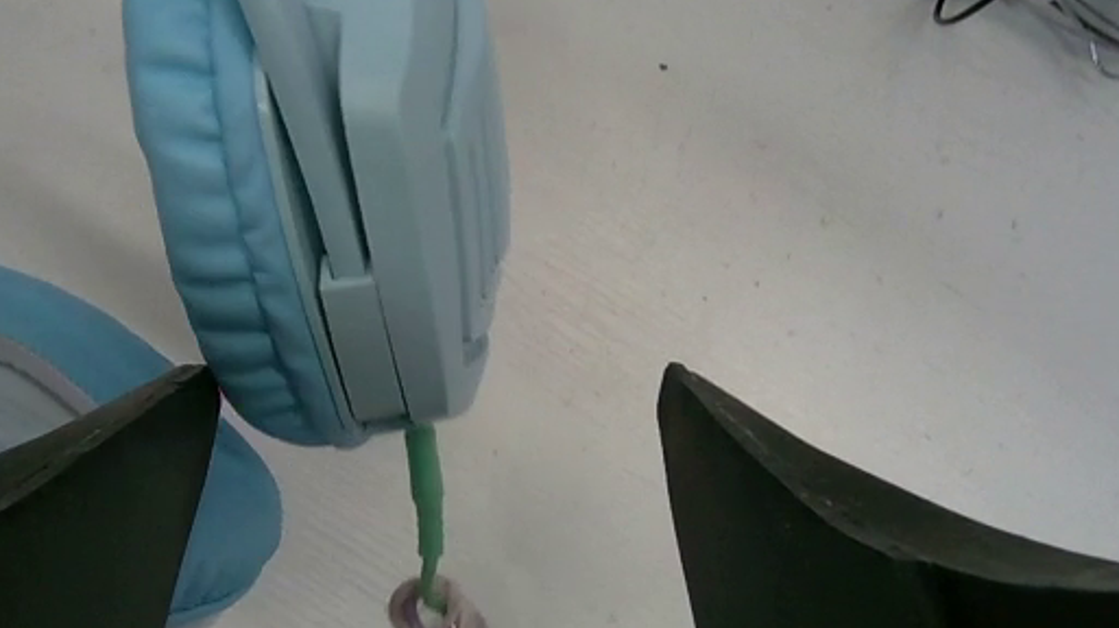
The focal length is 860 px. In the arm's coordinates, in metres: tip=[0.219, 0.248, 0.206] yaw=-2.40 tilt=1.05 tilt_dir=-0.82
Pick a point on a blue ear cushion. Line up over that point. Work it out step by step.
Blue ear cushion: pixel (182, 20)
Spot straight below the gripper: (435, 389)
Gap right in the picture ≈ -0.032 m
Gap up in the picture ≈ 0.045 m
Picture right, in the arm's axes = (cos(yaw), sin(yaw)) = (cos(-2.40), sin(-2.40)) = (-0.737, -0.675)
Picture up, in the arm's axes = (-sin(yaw), cos(yaw)) = (0.675, -0.737)
Move = gap right × picture right + gap up × picture up = -0.032 × (-0.737, -0.675) + 0.045 × (0.675, -0.737) = (0.054, -0.012) m
Target = tip + move = (0.219, 0.248) + (0.054, -0.012) = (0.273, 0.236) m
Distance to move = √(0.054² + (-0.012)²) = 0.055 m
Already lined up (within 0.02 m)? 0.055 ≥ 0.02, so no
